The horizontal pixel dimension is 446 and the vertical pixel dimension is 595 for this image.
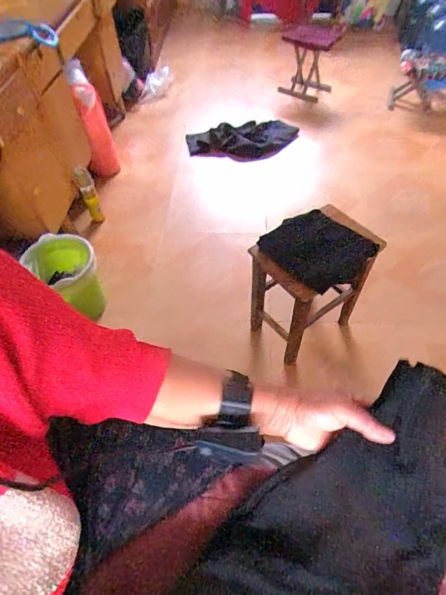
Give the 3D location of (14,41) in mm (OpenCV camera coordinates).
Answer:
(-761, -937, 1296)

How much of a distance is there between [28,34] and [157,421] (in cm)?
159.7

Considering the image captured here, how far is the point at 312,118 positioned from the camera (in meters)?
2.275

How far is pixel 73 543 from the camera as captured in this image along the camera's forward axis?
1.061 ft

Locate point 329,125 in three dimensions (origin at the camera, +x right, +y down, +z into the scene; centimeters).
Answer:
(67.7, -109.4, 225.9)

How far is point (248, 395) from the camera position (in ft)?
1.328

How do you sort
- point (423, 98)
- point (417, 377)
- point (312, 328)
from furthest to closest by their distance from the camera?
1. point (423, 98)
2. point (312, 328)
3. point (417, 377)

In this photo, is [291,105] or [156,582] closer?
[156,582]

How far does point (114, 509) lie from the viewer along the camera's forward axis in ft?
1.436

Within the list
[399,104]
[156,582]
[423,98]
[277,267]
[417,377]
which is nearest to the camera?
[417,377]

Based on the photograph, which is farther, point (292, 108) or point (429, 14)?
point (292, 108)

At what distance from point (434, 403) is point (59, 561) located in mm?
388

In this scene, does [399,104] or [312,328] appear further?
[399,104]

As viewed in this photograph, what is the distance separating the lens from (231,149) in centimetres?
233.2

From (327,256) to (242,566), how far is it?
750mm

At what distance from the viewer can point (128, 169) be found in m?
2.460

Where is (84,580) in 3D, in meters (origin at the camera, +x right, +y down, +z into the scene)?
(-0.157, 0.319, 0.400)

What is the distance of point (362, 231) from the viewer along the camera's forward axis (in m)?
1.037

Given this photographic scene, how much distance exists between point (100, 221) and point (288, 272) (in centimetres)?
133.0

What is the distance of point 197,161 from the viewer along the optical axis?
7.657 ft

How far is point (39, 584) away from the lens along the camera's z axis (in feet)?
0.954

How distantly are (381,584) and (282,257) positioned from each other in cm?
75.3

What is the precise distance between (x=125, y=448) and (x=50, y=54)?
1606mm
